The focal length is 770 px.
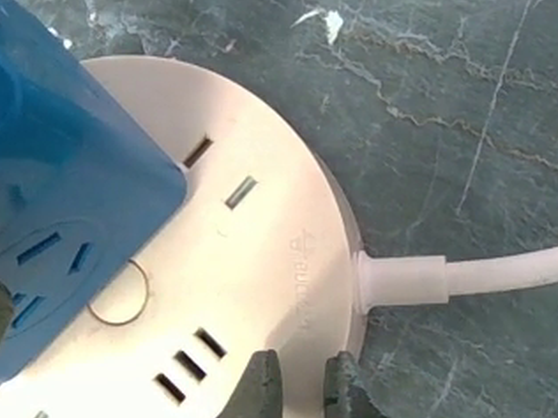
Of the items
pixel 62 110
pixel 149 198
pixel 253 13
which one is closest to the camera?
pixel 62 110

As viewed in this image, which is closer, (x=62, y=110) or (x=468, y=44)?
(x=62, y=110)

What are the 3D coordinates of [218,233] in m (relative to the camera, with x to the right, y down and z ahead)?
(-0.012, 0.005, 0.158)

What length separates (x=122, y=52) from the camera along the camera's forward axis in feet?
0.673

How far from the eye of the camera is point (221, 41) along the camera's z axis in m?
0.197

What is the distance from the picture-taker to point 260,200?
0.514 ft

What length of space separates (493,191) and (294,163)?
49 mm

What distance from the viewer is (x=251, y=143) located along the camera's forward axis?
0.522 feet

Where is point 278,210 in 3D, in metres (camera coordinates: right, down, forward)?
(0.000, 0.001, 0.156)

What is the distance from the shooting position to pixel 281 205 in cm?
15.6

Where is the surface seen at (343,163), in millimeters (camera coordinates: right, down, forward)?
(16, -11, 184)

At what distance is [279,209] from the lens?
156 mm

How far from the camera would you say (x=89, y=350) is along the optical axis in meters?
0.160

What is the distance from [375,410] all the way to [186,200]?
2.70 inches

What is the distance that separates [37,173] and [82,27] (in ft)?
0.353

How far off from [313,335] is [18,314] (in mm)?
55

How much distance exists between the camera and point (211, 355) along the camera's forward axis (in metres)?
0.154

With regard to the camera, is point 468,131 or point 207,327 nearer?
point 207,327

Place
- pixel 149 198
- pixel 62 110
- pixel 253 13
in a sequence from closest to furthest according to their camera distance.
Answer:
1. pixel 62 110
2. pixel 149 198
3. pixel 253 13

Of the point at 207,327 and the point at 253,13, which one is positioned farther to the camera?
the point at 253,13

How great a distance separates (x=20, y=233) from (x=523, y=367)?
0.358 ft

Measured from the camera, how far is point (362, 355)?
176 millimetres

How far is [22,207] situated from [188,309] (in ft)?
0.165
